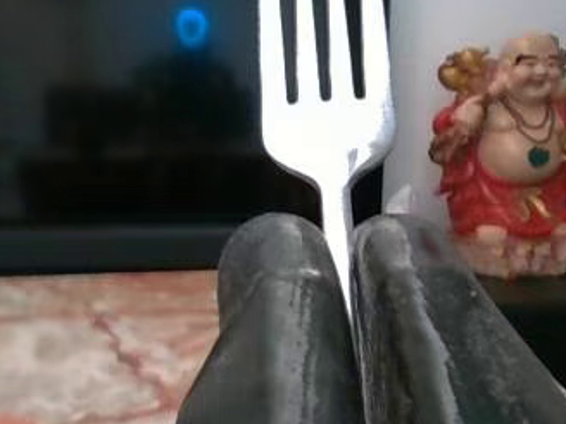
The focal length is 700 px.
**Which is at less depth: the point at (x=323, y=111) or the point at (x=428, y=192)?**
The point at (x=323, y=111)

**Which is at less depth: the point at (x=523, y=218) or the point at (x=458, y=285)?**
The point at (x=458, y=285)

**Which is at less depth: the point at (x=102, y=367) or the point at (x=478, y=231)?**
The point at (x=102, y=367)

